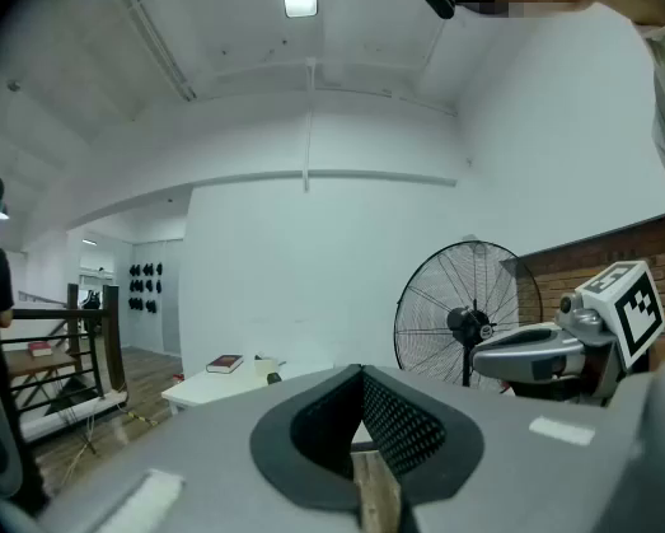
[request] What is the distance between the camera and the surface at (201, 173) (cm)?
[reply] around 143.9 cm
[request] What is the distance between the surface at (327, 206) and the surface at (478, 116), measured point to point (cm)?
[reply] around 160.6 cm
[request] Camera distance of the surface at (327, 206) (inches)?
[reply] around 54.9 in
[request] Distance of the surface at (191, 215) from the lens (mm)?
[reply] around 1444 mm
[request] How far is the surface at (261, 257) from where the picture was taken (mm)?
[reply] around 1353 mm
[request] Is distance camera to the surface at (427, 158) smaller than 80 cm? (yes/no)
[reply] no
